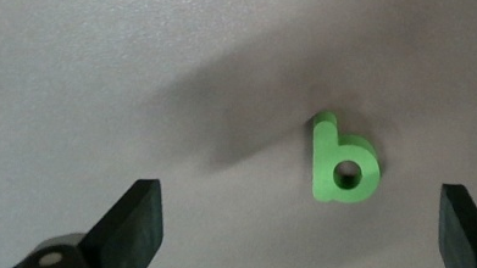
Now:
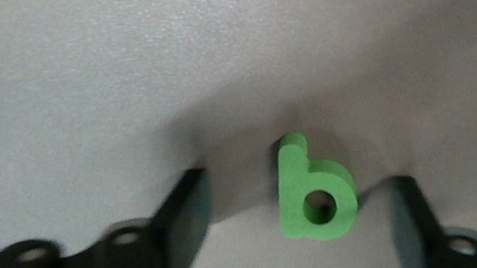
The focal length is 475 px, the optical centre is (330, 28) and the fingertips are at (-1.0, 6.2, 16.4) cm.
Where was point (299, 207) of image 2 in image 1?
[330, 175]
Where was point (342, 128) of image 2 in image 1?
[363, 99]
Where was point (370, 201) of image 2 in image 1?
[391, 167]
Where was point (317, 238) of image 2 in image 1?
[345, 201]
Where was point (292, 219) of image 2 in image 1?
[323, 185]
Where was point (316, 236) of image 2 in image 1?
[344, 199]
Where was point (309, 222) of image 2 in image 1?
[338, 187]
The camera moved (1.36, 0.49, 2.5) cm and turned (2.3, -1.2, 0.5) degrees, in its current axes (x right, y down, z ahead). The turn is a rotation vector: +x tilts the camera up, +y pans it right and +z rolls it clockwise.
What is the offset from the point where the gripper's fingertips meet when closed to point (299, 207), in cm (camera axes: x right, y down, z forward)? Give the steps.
In image 1: (330, 175)
Lens distortion: small
Without the rotation = (330, 175) rotated by (-2.3, 1.2, -0.5) degrees = (341, 196)
Disparity in x = 341 - 299 = 42 px
Pixels from centre = 341 - 330 = 11 px
Depth = (focal length × move right - pixels from centre × move ahead) / disparity = (475 × 1.36 - 11 × 2.5) / 42 = (646 - 27.5) / 42 = 618.5 / 42 = 14.7 cm
Right of the camera = (x - centre x) × depth / focal length = (299 - 330) × 14.7 / 475 = -1.0 cm
Down from the camera = (y - centre y) × depth / focal length = (207 - 28) × 14.7 / 475 = 5.5 cm
From the fingertips = (right, down, depth) - fingertips = (-1.0, 5.5, 14.7) - (-1.0, 6.2, 16.4) = (0.0, -0.7, -1.7) cm
If I closed now, would that point be between the fingertips? yes
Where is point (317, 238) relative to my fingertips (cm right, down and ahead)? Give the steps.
In image 1: (345, 201)
Lens distortion: small
Without the rotation = (345, 201) rotated by (-2.3, 1.2, -0.5) degrees = (357, 223)
Disparity in x = 357 - 317 = 40 px
Pixels from centre = 357 - 330 = 27 px
Depth = (focal length × move right - pixels from centre × move ahead) / disparity = (475 × 1.36 - 27 × 2.5) / 40 = (646 - 67.5) / 40 = 578.5 / 40 = 14.5 cm
Right of the camera = (x - centre x) × depth / focal length = (317 - 330) × 14.5 / 475 = -0.4 cm
Down from the camera = (y - centre y) × depth / focal length = (238 - 28) × 14.5 / 475 = 6.4 cm
From the fingertips = (right, down, depth) - fingertips = (-0.4, 6.4, 14.5) - (-1.0, 6.2, 16.4) = (0.6, 0.2, -1.9) cm
If I closed now, would that point be between the fingertips? yes
